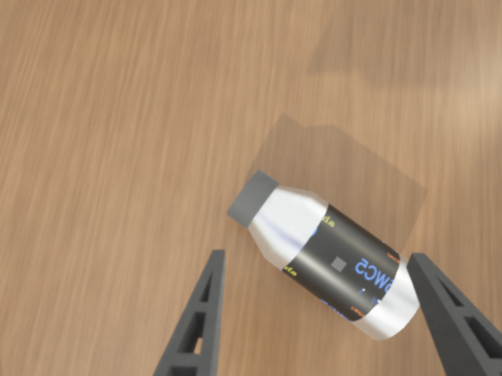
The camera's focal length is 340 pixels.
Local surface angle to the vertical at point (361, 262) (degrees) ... 83
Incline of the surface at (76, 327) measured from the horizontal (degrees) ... 0
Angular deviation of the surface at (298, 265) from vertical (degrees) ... 44
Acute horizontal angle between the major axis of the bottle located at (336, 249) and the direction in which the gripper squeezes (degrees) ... 35
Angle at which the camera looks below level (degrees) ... 78
